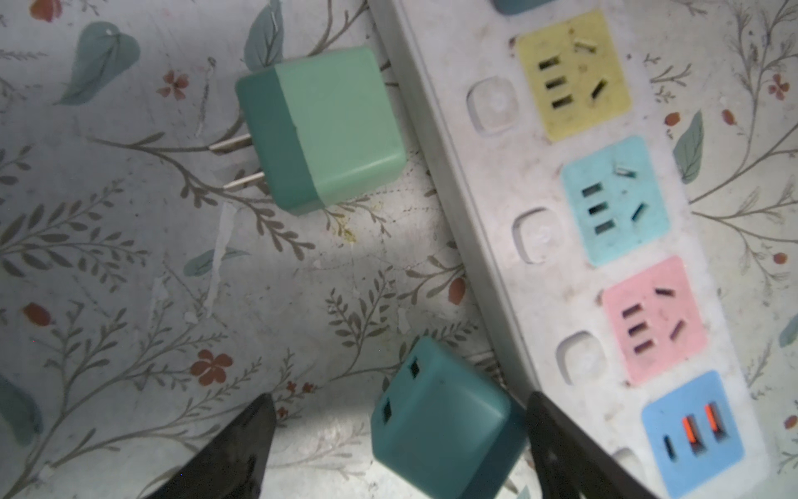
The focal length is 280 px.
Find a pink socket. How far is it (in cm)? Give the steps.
Position in the image: (651, 319)
Edge pixels: (639, 273), (672, 367)
Apparent size = sqrt((672 - 639)^2 + (367 - 273)^2) = 100 px
Actual size ≈ 3.4 cm
Distance from the camera = focal length * actual size / apparent size = 280 * 3.4 / 100 = 9.5 cm
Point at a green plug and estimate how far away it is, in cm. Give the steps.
Position in the image: (328, 129)
Edge pixels: (256, 151), (390, 104)
Apparent size = sqrt((390 - 256)^2 + (151 - 104)^2) = 142 px
Actual size ≈ 4.5 cm
Distance from the camera = focal length * actual size / apparent size = 280 * 4.5 / 142 = 8.9 cm
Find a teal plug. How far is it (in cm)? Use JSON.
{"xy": [441, 427], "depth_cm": 9.4}
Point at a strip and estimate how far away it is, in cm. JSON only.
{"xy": [483, 173], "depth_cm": 9.2}
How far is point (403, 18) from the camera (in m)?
0.088
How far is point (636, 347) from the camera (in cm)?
10.1
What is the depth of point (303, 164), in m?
0.087
